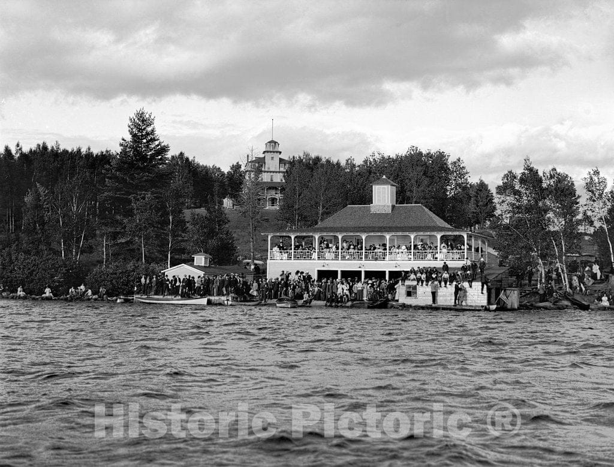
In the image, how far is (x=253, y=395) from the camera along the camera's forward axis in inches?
651

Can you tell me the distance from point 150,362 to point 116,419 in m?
7.40

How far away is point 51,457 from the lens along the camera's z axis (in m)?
11.9

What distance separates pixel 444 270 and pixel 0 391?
1214 inches

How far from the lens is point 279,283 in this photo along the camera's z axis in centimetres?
4706

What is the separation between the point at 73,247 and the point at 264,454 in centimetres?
5952

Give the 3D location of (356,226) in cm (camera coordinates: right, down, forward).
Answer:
(374, -54, 5531)

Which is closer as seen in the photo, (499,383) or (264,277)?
(499,383)

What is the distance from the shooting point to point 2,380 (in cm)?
1831

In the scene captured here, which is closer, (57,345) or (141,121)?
(57,345)

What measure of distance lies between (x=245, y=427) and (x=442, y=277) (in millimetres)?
30711

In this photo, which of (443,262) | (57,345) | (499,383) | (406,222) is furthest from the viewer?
(406,222)

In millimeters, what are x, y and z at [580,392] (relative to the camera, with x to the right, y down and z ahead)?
(6528, 3812, 17500)

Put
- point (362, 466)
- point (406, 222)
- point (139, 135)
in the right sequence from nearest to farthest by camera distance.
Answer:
point (362, 466)
point (406, 222)
point (139, 135)

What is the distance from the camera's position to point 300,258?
52000 mm

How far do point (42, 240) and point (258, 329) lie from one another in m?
45.6

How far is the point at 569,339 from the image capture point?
1109 inches

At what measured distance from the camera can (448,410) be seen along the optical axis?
15.3 m

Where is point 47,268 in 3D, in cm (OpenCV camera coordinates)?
(-1994, 271, 5616)

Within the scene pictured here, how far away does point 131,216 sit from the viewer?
71.0 meters

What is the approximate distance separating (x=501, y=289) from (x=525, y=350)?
2202 cm

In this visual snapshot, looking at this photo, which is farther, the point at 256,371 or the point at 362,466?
the point at 256,371

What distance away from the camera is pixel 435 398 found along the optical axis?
1648cm
